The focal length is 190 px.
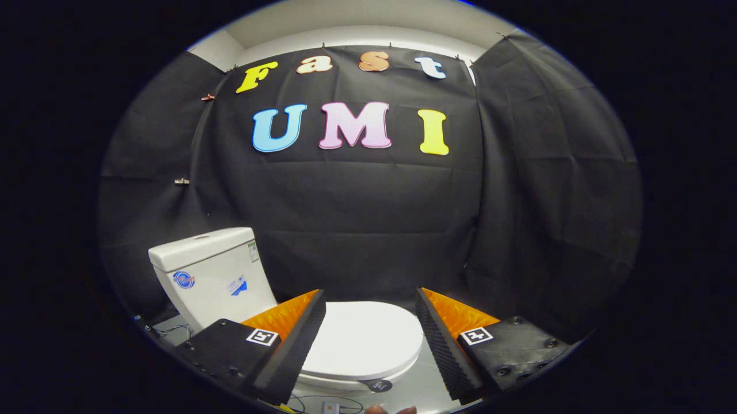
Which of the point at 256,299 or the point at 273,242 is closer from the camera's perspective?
the point at 256,299

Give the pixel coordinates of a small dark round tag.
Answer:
(380, 385)

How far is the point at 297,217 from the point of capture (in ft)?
2.950

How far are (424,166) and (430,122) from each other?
30.0 cm

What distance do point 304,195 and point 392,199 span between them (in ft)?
1.450

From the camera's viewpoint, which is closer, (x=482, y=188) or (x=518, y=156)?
(x=518, y=156)

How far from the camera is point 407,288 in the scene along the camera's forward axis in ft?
3.333

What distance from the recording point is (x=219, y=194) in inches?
32.58

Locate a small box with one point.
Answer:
[330,407]

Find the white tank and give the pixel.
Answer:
[210, 276]

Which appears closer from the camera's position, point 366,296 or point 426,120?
point 426,120

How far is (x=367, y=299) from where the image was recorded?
1004 millimetres

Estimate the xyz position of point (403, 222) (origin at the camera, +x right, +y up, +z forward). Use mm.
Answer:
(150, -72, 938)

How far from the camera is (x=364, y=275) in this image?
0.974m

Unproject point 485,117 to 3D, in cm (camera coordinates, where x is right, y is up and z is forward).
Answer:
(63.2, 59.9, 77.2)

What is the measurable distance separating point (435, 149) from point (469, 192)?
0.324 meters

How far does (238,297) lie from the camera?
1.122 feet

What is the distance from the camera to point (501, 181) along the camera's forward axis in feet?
2.440

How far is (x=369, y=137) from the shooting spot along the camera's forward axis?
871 millimetres

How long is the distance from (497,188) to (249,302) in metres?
1.146
